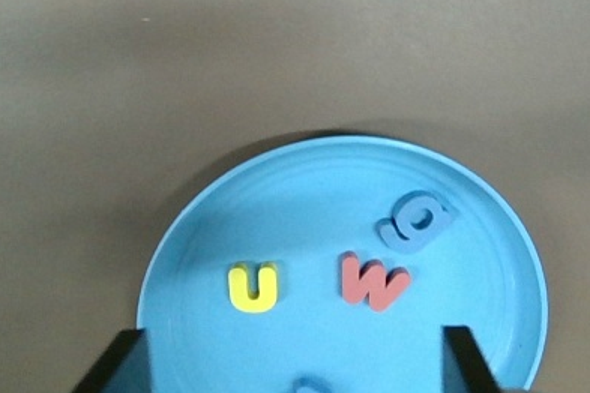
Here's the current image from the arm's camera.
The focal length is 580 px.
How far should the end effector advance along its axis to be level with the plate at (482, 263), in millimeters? 124
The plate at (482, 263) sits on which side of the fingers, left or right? right
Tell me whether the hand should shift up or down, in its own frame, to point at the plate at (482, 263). down
